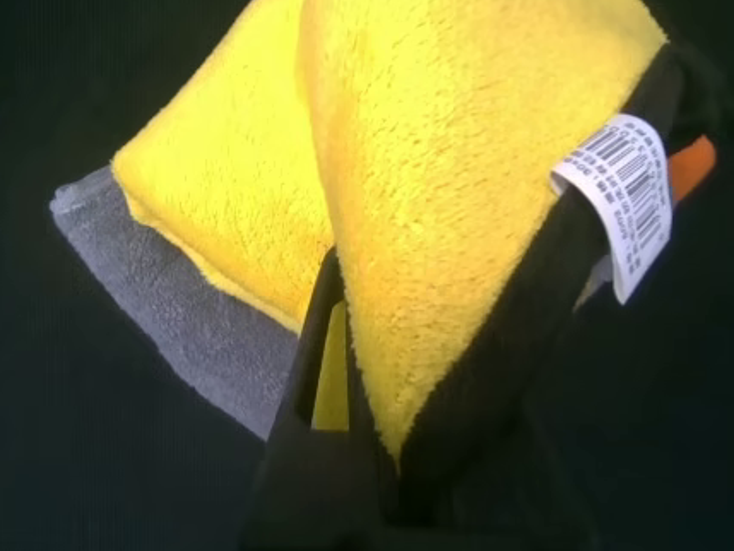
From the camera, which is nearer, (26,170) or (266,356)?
(266,356)

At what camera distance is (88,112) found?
0.23m

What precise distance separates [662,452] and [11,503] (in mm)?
307

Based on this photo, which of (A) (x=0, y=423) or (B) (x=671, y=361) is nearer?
(A) (x=0, y=423)

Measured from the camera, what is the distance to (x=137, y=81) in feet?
0.76

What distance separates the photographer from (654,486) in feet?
0.89

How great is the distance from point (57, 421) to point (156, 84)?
6.18 inches

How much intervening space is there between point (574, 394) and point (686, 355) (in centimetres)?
5.8

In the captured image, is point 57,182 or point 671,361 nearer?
point 57,182

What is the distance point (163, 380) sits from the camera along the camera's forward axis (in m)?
0.25

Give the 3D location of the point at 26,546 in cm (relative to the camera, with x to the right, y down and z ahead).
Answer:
(-15.8, 12.6, 24.6)

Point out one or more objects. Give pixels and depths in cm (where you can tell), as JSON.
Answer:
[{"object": "grey towel", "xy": [165, 302], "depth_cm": 19.6}, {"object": "yellow towel", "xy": [430, 173]}]

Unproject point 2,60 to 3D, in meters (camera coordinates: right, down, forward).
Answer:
(-0.155, -0.091, 0.228)

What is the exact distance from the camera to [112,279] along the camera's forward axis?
0.19m

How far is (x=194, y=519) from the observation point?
0.25 m

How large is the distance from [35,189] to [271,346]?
132 millimetres

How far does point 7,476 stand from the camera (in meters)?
0.24

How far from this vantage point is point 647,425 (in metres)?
0.27
